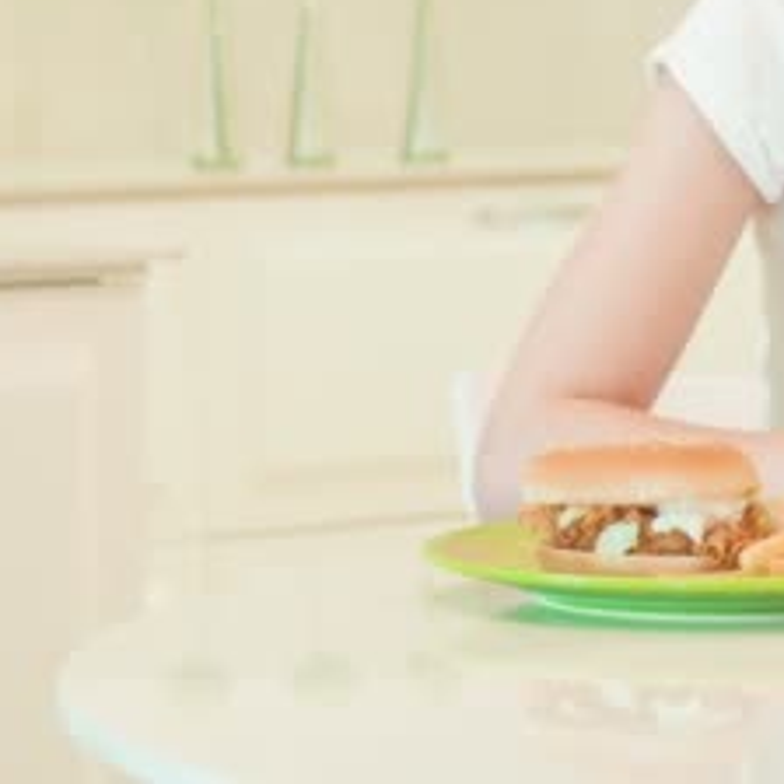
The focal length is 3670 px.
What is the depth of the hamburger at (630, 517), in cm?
160.2
